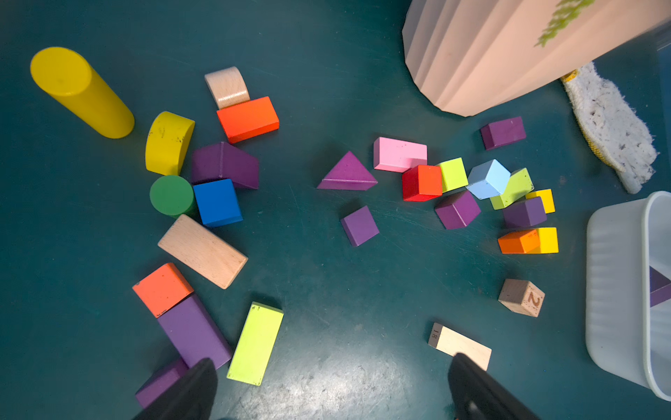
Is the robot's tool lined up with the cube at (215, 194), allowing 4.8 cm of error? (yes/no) no
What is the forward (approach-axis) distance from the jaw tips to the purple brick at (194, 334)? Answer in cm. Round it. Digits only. 7
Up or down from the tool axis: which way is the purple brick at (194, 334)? down
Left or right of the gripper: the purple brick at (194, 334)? left
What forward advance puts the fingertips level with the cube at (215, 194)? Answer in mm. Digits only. 118
